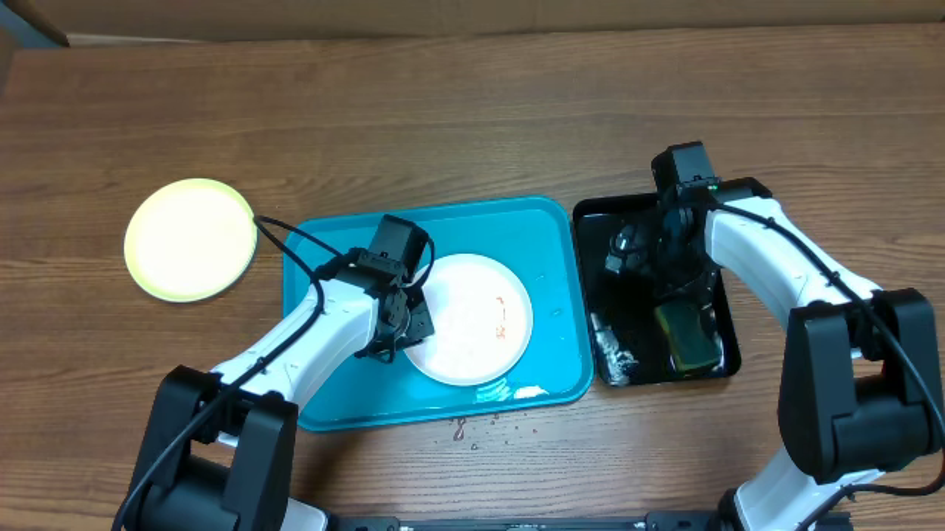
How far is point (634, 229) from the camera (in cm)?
85.8
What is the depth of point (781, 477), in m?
0.584
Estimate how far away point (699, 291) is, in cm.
81.8
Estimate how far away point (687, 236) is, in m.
0.682
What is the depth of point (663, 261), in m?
0.790
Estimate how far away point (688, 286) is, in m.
0.819
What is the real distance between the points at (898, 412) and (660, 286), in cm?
37.9
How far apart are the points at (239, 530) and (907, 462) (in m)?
0.472
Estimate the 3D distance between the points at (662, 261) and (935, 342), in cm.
34.8
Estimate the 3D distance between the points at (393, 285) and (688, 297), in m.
0.388
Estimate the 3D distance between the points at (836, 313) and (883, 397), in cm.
7.2
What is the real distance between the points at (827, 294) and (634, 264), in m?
0.336
